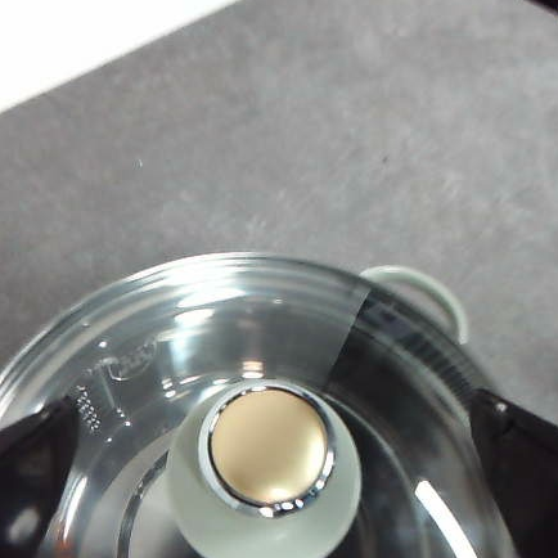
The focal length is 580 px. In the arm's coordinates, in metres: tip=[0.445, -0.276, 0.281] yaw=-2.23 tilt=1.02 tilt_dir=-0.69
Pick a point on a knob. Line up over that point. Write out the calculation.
Knob: at (266, 478)
Spot straight below the gripper: (266, 509)
Gap right in the picture ~ 0.000 m
Gap up in the picture ~ 0.009 m
Picture right, in the arm's axes = (cos(yaw), sin(yaw)) = (cos(-2.23), sin(-2.23)) = (-0.612, -0.790)
Picture up, in the arm's axes = (-sin(yaw), cos(yaw)) = (0.790, -0.612)
Move = gap right * picture right + gap up * picture up = 0.000 * (-0.612, -0.790) + 0.009 * (0.790, -0.612) = (0.007, -0.006) m
Target = tip + move = (0.445, -0.276) + (0.007, -0.006) = (0.452, -0.282) m
Distance to move = sqrt(0.007**2 + (-0.006)**2) = 0.009 m
Lined up before the move (within 0.02 m)? 0.009 < 0.02, so yes
